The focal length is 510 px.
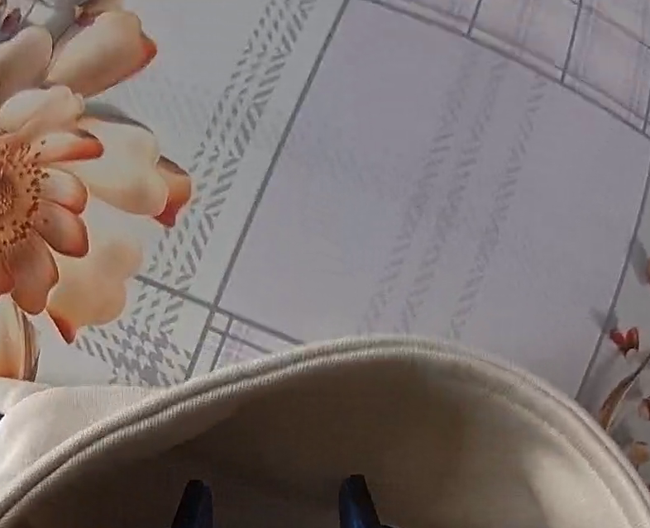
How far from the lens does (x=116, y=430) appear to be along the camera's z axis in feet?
0.241

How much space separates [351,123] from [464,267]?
43mm

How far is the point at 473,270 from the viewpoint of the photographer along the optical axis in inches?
4.67

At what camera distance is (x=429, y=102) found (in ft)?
0.398

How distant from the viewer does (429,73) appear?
0.122 m

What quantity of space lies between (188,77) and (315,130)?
36 mm

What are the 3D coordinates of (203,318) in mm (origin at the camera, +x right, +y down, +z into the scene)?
(-29, 13, 118)

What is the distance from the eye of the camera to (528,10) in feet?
0.404

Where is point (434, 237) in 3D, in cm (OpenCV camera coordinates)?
(2.6, -0.7, 11.9)

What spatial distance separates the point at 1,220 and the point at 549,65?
154mm

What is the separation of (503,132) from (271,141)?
5.7 cm

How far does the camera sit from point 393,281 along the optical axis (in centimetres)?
11.9

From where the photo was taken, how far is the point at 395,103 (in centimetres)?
12.1

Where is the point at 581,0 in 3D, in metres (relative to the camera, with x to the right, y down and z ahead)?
(0.077, -0.083, 0.123)

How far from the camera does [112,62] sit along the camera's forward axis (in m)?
0.123

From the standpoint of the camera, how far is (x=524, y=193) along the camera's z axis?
120 millimetres

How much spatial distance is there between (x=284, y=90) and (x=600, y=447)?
0.106 metres
